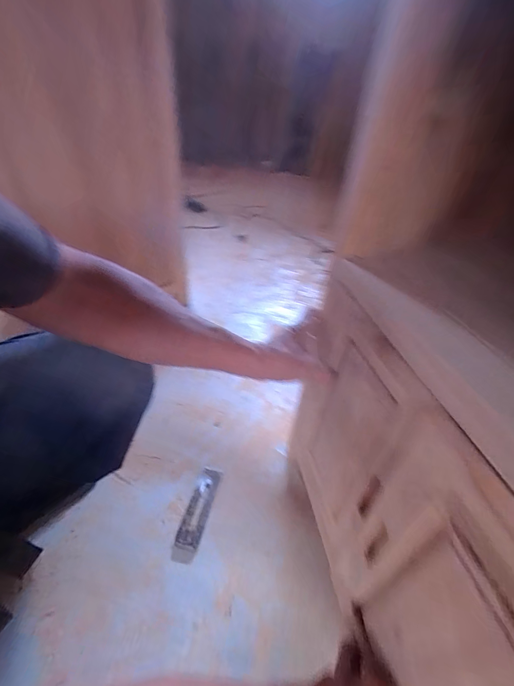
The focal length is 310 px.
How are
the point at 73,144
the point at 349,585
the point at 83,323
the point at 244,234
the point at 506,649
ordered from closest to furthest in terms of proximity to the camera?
the point at 506,649 → the point at 83,323 → the point at 349,585 → the point at 73,144 → the point at 244,234

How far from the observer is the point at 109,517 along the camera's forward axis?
57.0 cm

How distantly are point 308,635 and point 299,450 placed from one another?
262 millimetres

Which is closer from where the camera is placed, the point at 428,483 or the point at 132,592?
the point at 428,483

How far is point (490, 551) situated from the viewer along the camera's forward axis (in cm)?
19.4

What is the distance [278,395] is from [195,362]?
469 millimetres

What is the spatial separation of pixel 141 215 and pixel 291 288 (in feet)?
2.227

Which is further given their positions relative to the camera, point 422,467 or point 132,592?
point 132,592

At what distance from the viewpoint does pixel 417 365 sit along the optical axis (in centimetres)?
27.0

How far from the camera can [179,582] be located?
50.1 centimetres

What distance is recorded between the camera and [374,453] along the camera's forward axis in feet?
1.130

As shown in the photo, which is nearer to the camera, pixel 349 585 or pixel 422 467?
pixel 422 467

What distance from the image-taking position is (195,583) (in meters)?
0.502

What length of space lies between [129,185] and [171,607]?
96.9 centimetres

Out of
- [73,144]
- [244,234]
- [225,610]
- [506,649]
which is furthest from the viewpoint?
[244,234]

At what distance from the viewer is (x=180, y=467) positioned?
66.0 cm

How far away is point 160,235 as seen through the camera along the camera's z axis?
98.8cm

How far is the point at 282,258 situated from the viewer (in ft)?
5.524

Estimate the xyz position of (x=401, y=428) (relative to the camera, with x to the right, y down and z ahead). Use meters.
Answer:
(0.136, 0.080, 0.296)

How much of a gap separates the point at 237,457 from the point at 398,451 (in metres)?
0.451

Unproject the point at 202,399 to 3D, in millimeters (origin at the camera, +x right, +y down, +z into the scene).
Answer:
(-139, 143, 796)

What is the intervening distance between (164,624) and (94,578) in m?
0.134

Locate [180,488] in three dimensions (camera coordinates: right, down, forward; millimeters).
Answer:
(-153, 289, 623)
